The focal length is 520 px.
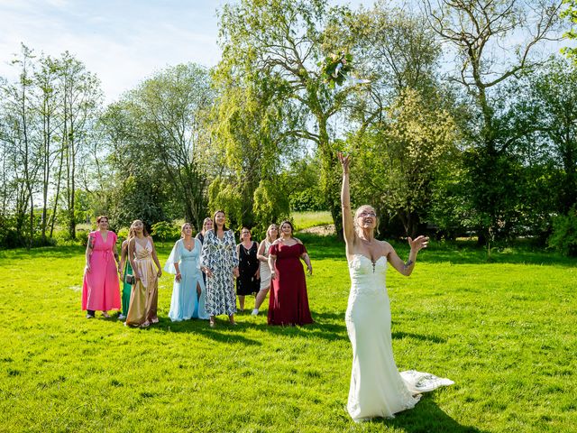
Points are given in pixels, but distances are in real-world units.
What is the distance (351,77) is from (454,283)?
1042cm

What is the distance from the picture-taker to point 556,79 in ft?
81.7

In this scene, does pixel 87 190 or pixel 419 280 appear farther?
pixel 87 190

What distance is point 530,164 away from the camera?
25391 millimetres

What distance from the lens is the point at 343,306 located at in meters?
12.5

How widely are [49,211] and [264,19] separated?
22482 millimetres

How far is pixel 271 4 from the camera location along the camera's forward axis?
26422 mm

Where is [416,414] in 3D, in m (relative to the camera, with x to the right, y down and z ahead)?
(1.44, 2.23, 5.84)

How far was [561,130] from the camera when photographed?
24922mm

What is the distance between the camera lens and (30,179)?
1414 inches

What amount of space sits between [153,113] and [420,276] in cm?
2814

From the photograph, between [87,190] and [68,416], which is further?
[87,190]

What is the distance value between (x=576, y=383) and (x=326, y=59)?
5.57 meters

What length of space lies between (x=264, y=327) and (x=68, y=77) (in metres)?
32.7

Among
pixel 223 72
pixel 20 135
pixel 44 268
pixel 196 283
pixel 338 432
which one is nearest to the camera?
pixel 338 432

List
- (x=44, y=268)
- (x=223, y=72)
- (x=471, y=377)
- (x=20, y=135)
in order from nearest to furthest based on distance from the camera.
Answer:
(x=471, y=377)
(x=44, y=268)
(x=223, y=72)
(x=20, y=135)

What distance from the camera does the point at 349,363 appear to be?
25.4ft

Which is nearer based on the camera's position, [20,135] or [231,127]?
[231,127]

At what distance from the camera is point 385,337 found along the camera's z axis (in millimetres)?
5754

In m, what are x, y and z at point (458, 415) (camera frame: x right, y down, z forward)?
(1.91, 2.23, 5.81)

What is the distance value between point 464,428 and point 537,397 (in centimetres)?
148

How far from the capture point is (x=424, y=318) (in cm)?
1077

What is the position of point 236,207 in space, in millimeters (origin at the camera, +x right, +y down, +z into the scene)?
(-2571, -470, 25656)
